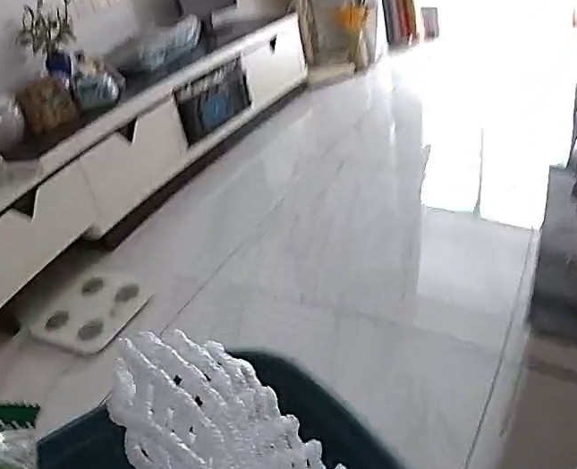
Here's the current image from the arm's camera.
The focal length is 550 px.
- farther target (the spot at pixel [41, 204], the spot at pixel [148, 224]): The spot at pixel [148, 224]
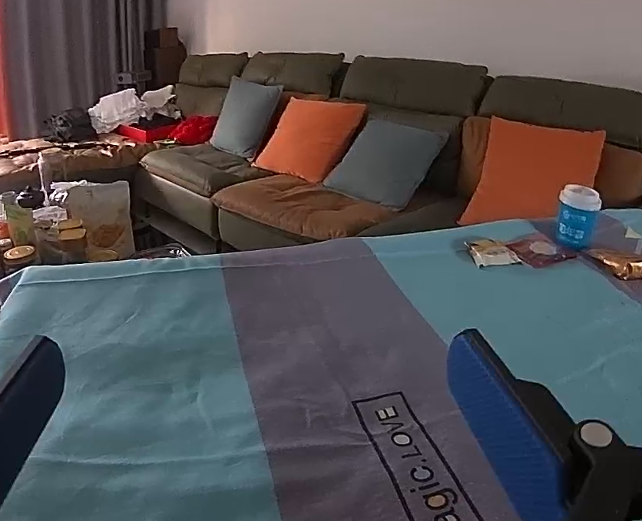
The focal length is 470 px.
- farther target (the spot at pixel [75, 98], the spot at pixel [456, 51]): The spot at pixel [75, 98]
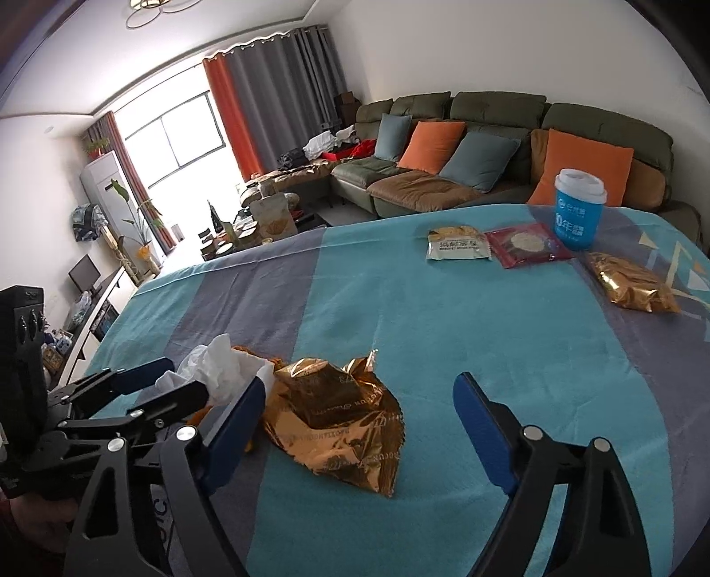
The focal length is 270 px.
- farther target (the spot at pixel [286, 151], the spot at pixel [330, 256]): The spot at pixel [286, 151]
